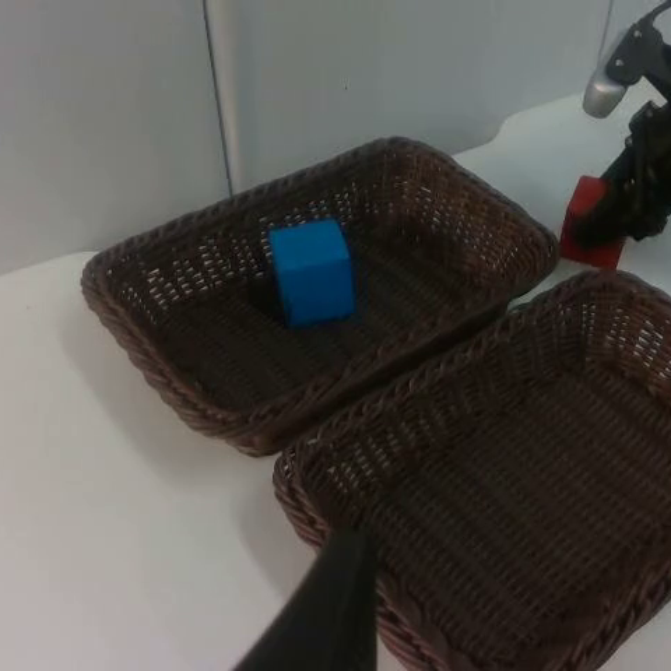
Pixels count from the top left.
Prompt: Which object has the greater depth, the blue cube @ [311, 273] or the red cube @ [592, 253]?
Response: The red cube.

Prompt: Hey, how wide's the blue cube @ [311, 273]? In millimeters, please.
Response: 51 mm.

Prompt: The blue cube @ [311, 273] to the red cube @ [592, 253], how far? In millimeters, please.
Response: 233 mm.

